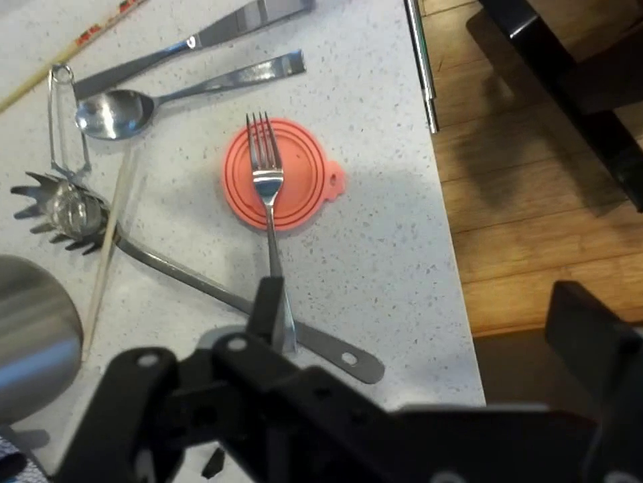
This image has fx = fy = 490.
**Question:** what depth is the pink lid at pixel x=306, y=194 at
**Answer:** 40.6 centimetres

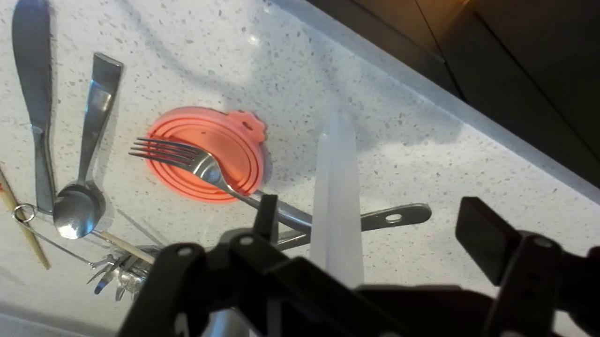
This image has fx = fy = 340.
**Question:** what depth is the fork at pixel x=208, y=171 at
**Answer:** 26.9 centimetres

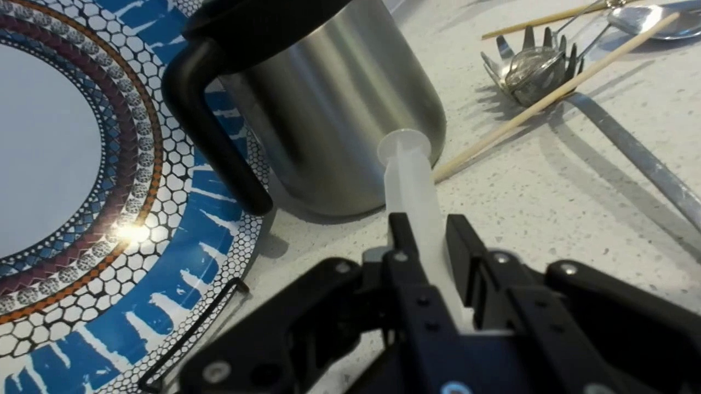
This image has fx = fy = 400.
**Question:** what depth is the spot at pixel x=49, y=39 at
**Answer:** 32.0 centimetres

